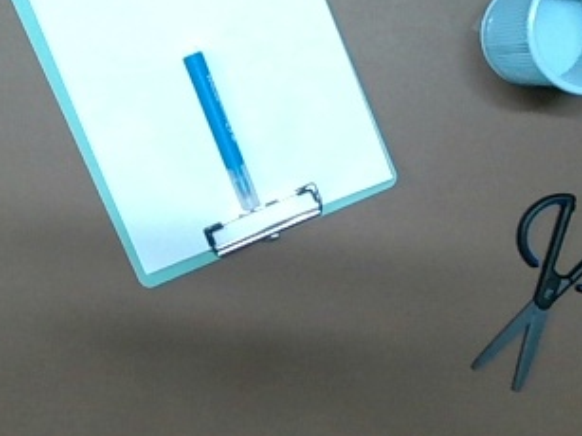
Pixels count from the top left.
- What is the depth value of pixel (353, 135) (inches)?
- 22.9 in
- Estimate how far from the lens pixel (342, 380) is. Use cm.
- 61.4 cm
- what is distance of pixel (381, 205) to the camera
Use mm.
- 593 mm
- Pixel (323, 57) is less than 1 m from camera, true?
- Yep
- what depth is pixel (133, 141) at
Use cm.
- 56.9 cm
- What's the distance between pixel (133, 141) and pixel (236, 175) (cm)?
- 8.5 cm
